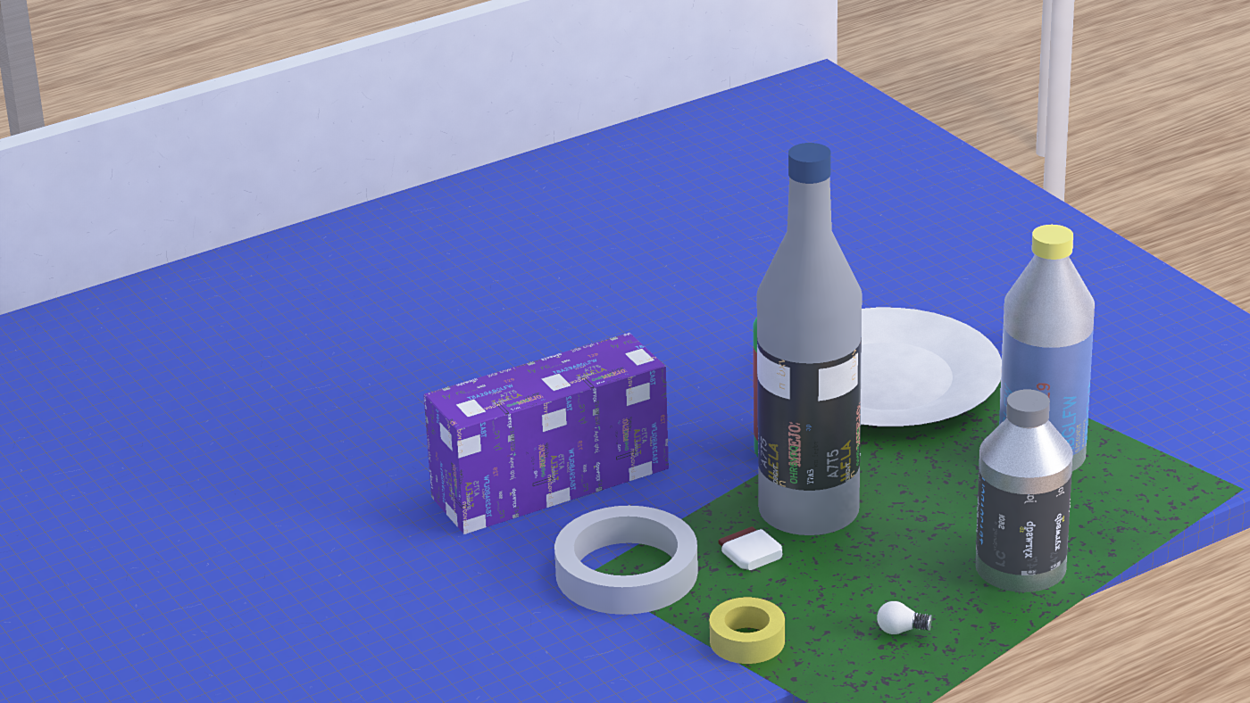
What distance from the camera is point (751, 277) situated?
8.438 feet

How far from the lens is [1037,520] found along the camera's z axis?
2134 millimetres

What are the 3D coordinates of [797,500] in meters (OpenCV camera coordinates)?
(0.128, 0.110, 2.222)

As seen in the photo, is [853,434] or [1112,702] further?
[1112,702]

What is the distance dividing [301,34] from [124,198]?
7.316 feet

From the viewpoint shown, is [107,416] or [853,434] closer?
[853,434]

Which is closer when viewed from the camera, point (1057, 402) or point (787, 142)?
point (1057, 402)

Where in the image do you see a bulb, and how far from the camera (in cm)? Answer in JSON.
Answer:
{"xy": [901, 618], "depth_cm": 211.4}

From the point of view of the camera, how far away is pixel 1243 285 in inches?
157.50

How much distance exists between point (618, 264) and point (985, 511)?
552mm

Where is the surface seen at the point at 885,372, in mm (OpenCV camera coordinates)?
(210, 17, 2423)

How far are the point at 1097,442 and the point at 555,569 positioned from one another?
450 mm

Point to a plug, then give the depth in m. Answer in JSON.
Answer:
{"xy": [751, 548], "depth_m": 2.208}

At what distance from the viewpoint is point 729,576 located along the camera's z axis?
219.4cm

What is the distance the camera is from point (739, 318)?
8.246ft

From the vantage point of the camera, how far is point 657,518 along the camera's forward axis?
7.278 ft

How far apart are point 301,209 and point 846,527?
26.74 inches

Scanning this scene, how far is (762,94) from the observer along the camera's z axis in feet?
9.43

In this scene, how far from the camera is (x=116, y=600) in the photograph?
2.19 meters
